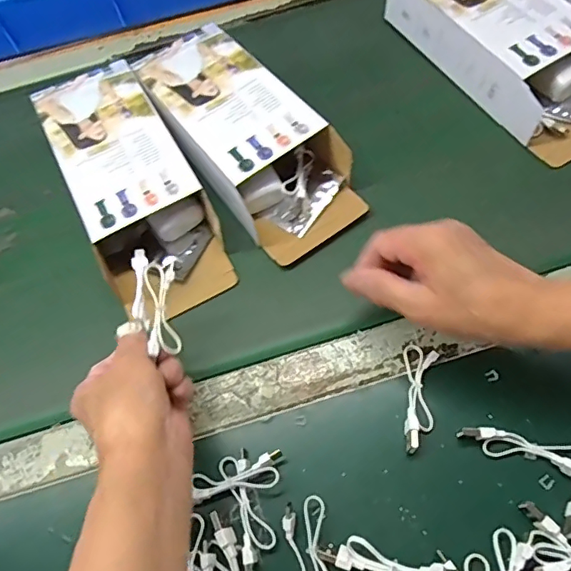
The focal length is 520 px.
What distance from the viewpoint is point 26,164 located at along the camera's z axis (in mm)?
524

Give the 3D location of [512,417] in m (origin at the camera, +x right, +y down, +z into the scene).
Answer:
(0.155, 0.090, 0.351)

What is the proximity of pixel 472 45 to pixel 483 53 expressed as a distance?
1.5 centimetres

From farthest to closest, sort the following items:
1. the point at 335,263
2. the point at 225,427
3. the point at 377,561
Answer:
the point at 335,263 → the point at 225,427 → the point at 377,561

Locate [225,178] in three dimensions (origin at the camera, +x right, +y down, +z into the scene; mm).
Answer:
(-50, -89, 429)

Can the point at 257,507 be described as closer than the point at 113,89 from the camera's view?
Yes

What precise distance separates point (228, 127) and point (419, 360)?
25.2 cm

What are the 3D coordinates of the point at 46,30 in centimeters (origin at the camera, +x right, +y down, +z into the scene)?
(-26.2, -28.0, 57.2)

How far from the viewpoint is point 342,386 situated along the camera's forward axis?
381mm

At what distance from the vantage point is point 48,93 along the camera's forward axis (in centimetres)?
48.8

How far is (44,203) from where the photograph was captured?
50.2cm

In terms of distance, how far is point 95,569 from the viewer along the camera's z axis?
0.781 ft

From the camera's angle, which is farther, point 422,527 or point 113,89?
point 113,89

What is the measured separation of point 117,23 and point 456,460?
56.3 cm

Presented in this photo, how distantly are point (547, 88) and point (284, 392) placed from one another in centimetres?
35.8

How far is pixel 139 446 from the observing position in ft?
0.900

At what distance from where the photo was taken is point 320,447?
1.174 feet

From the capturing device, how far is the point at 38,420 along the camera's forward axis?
0.401 m

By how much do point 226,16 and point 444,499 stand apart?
54.4 cm

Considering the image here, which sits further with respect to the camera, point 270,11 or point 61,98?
point 270,11

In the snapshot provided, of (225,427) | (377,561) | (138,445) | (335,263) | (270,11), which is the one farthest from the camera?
(270,11)

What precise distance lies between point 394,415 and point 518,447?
0.268 feet

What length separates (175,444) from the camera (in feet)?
0.958
